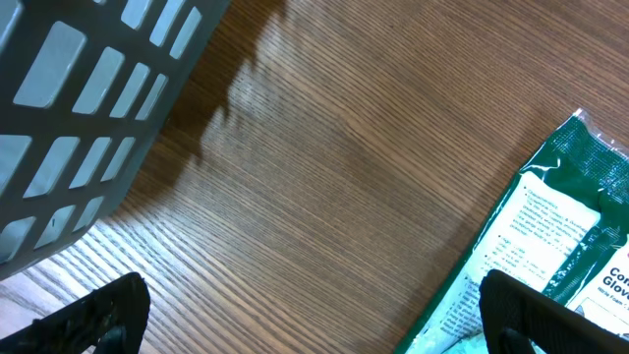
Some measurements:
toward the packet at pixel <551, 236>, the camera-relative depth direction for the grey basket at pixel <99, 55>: farther
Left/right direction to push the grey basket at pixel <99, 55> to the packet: right.
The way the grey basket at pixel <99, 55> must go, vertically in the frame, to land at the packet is down.
